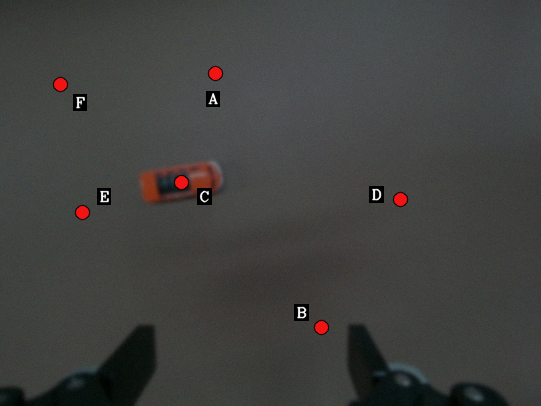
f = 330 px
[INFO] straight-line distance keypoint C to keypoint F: 0.26 metres
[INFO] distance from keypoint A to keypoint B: 0.47 metres
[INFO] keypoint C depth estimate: 0.50 metres
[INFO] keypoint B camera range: 0.59 metres
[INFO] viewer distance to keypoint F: 0.52 metres
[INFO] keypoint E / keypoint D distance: 0.54 metres
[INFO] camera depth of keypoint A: 0.52 metres
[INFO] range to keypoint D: 0.55 metres
